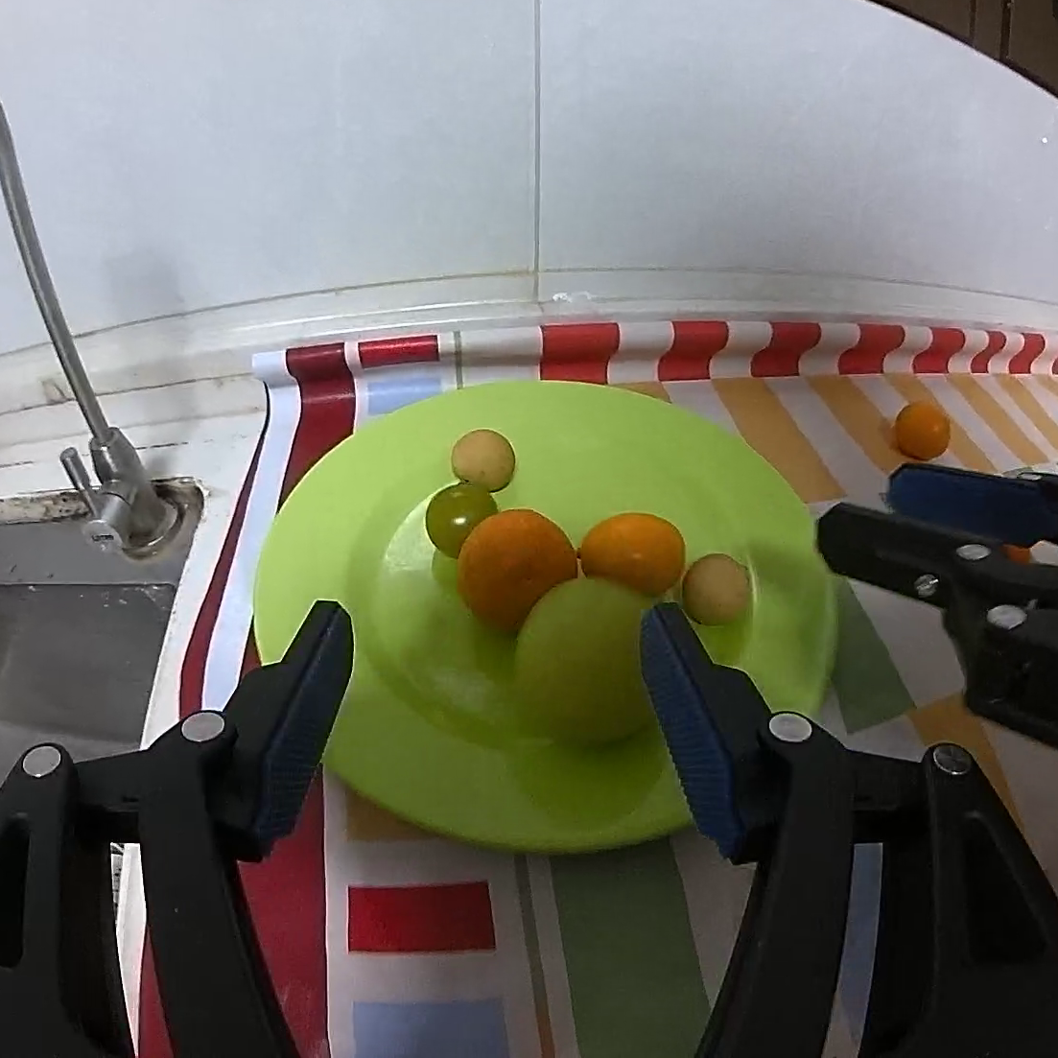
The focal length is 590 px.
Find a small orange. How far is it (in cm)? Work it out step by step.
Position in the image: (515, 553)
Endpoints: (466, 604), (555, 525)
Span in the image = √((555 − 466)² + (604 − 525)²) = 119 px
Physical span ≈ 4.0 cm
Depth = focal length × physical span / span in the image = 590 × 4.0 / 119 = 19.8 cm
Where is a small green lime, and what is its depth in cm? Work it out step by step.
Position in the image: (462, 505)
Endpoints: (431, 541), (479, 486)
Span in the image = √((479 − 431)² + (541 − 486)²) = 73 px
Physical span ≈ 2.8 cm
Depth = focal length × physical span / span in the image = 590 × 2.8 / 73 = 22.6 cm
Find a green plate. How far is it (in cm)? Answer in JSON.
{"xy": [431, 735], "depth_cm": 16.7}
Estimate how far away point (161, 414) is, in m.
0.314
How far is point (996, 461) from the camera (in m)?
0.274
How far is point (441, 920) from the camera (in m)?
0.129
